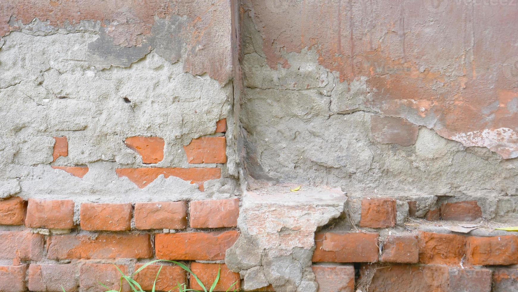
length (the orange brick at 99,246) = 25 cm
